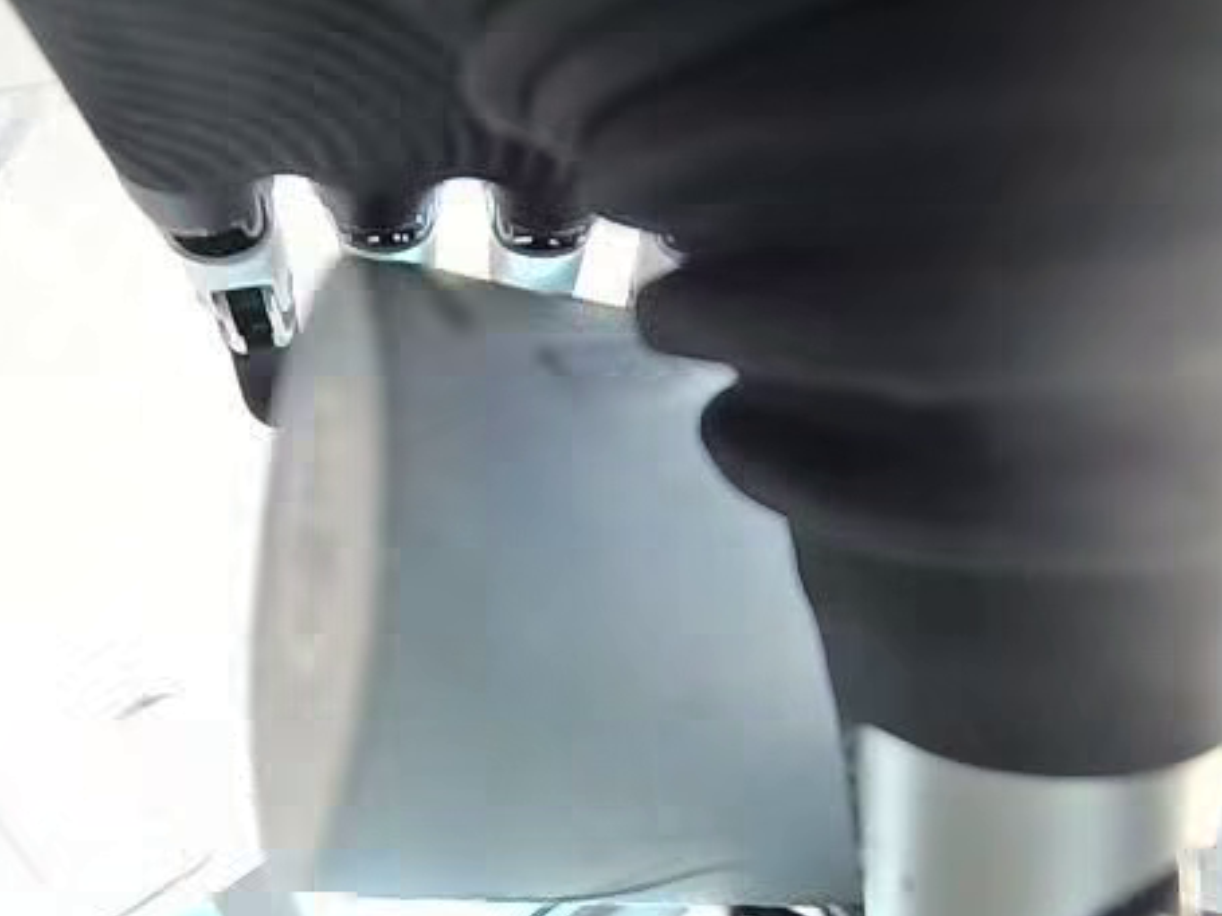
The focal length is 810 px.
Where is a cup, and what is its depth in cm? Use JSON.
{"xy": [541, 640], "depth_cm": 8.5}
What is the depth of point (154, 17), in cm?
6.7
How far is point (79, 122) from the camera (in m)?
0.61
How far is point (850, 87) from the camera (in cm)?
4.6
